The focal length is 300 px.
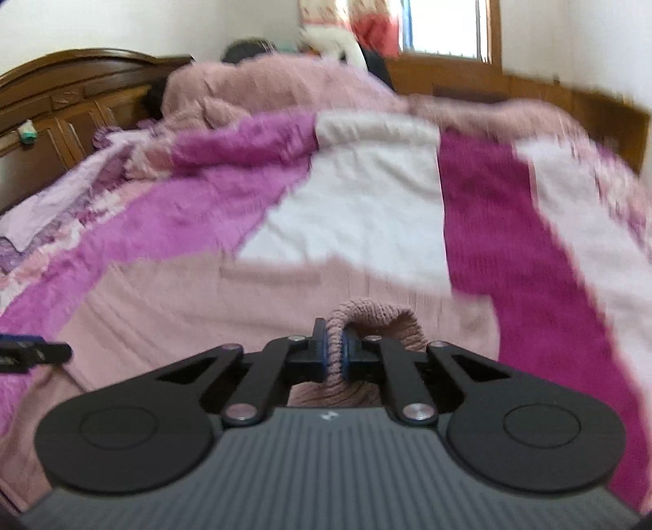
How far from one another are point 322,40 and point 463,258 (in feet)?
7.633

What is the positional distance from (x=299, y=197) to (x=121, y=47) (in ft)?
5.473

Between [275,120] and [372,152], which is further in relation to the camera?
[275,120]

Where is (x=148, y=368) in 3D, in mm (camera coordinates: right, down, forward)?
(-175, 115, 237)

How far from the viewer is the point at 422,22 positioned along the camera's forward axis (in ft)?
6.799

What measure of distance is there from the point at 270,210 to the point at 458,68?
2.119 m

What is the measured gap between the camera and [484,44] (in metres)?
1.968

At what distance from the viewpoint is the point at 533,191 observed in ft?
1.483

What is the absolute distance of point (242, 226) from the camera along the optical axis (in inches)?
18.77

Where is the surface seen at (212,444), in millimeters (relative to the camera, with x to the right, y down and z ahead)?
(-22, 36, 44)

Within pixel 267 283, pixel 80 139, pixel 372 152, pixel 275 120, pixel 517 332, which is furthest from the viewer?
pixel 80 139

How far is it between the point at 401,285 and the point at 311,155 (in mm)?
462

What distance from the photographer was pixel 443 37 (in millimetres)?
2103

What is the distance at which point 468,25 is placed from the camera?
1950 millimetres

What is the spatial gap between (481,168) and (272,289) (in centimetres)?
41.8

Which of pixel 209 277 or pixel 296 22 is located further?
pixel 296 22

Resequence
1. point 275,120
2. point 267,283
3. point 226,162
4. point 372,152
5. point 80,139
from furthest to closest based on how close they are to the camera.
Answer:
point 80,139 → point 275,120 → point 226,162 → point 372,152 → point 267,283

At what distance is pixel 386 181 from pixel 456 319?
0.338 meters

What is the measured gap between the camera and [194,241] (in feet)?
1.466

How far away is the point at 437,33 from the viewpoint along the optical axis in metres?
2.098

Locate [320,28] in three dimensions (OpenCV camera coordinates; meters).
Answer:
(-0.081, -1.806, 1.996)

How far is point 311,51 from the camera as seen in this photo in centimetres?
211.8

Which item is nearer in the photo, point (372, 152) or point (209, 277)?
point (209, 277)
